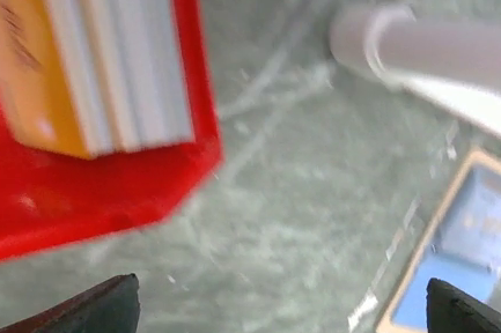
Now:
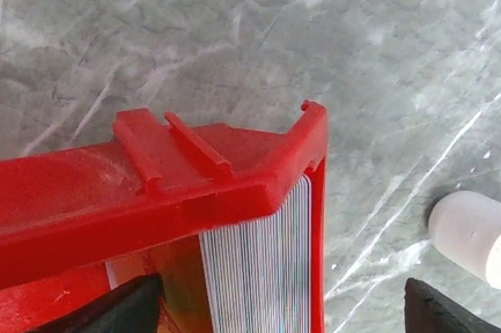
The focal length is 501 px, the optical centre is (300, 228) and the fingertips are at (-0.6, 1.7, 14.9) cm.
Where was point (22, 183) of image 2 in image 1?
out of view
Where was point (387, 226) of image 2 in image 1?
[292, 42]
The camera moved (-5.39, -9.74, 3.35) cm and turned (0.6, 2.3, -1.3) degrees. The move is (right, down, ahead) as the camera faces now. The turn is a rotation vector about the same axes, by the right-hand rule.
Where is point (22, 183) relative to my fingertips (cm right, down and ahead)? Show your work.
Match in image 1: out of view, so can't triangulate
Depth by eye ≈ 13.1 cm
Right of the camera = (x − centre x) × depth ÷ focal length = (22 − 300) × 13.1 ÷ 501 = -7.3 cm
Down from the camera = (y − centre y) × depth ÷ focal length = (183 − 228) × 13.1 ÷ 501 = -1.2 cm
Offset = (right, down, depth) − fingertips = (-7.3, -1.2, 13.1) − (-0.6, 1.7, 14.9) = (-6.7, -2.9, -1.8) cm
Would the fingertips close on that exact spot? no
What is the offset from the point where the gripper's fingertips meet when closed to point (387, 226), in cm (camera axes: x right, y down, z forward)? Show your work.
Match in image 1: (292, 42)
Lens distortion: small
Without the rotation = (292, 42) rotated by (-0.6, -2.3, 1.3) degrees = (276, 47)
Parallax in y = 47 − 226 = -179 px
Pixels from centre = 47 − 228 = -181 px
Depth = (focal length × move down − pixels from centre × move ahead) ÷ parallax = (501 × (-9.74) − (-181) × 3.35) ÷ (-179) = (-4879.74 − (-606.35)) ÷ (-179) = -4273.39 ÷ (-179) = 23.9 cm
Right of the camera = (x − centre x) × depth ÷ focal length = (387 − 300) × 23.9 ÷ 501 = 4.2 cm
Down from the camera = (y − centre y) × depth ÷ focal length = (226 − 228) × 23.9 ÷ 501 = -0.1 cm
Offset = (right, down, depth) − fingertips = (4.2, -0.1, 23.9) − (-0.6, 1.7, 14.9) = (4.8, -1.8, 9.0) cm
Would the fingertips close on that exact spot? no
